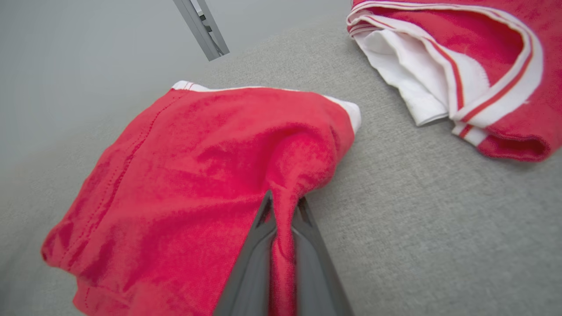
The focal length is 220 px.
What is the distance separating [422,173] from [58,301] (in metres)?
0.25

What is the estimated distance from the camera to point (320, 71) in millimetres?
205

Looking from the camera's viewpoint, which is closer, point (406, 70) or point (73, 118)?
point (406, 70)

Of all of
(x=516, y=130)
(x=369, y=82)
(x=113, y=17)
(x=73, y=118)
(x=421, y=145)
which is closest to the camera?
(x=516, y=130)

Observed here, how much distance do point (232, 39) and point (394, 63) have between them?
572mm

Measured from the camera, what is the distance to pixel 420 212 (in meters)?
0.10

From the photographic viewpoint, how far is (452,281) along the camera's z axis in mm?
86

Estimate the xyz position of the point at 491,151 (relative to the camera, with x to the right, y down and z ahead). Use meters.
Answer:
(0.107, -0.012, 0.107)

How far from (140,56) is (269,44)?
1.585 ft

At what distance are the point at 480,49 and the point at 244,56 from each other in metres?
0.26

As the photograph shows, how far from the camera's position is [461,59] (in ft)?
0.42

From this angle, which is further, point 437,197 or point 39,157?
point 39,157

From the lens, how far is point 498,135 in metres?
0.10

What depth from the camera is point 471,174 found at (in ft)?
0.35

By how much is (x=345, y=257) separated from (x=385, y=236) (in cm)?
2.2

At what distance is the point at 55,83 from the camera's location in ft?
1.91

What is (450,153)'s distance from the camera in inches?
4.61

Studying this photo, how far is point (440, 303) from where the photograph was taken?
0.273 ft

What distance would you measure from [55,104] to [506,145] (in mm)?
963

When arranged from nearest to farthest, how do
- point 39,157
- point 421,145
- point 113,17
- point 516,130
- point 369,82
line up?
point 516,130
point 421,145
point 369,82
point 39,157
point 113,17

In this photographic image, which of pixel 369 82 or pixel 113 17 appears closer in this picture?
pixel 369 82

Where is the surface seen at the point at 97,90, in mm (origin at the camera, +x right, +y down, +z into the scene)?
(-536, -246, 618)

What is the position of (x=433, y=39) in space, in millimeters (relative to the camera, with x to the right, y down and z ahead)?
(106, -93, 146)
